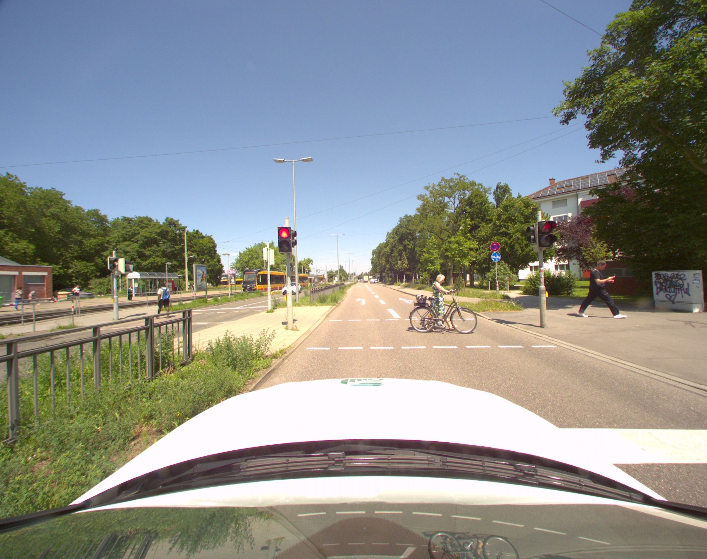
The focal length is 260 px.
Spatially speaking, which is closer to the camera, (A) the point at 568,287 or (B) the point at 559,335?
(B) the point at 559,335

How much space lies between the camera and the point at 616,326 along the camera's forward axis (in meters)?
7.10

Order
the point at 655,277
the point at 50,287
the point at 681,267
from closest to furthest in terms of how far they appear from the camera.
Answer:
1. the point at 655,277
2. the point at 681,267
3. the point at 50,287

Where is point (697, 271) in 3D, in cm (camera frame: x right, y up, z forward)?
(1350, 25, 1053)

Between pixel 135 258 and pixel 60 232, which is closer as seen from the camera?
pixel 135 258

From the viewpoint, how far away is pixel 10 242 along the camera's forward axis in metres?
42.7

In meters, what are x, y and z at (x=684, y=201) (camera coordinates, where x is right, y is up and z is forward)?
(12.81, 2.97, 10.40)

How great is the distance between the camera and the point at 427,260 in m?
31.8

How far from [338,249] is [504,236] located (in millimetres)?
23256

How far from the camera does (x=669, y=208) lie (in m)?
10.2

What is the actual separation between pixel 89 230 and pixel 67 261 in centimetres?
990

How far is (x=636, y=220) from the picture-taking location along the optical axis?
10.9 metres

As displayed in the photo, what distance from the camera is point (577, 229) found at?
27.3 metres

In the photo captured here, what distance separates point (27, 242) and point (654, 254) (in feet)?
243

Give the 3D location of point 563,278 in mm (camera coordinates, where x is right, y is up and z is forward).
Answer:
(13099, -38, 16892)

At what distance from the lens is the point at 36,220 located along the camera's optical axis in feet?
147

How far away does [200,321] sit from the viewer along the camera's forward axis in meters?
11.3

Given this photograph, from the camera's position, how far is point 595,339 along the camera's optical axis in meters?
6.08

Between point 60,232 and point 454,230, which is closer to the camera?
point 454,230

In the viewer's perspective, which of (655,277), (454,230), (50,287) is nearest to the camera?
(655,277)

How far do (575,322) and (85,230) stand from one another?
295ft

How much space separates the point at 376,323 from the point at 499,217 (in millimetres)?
27835

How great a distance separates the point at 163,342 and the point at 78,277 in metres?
82.0
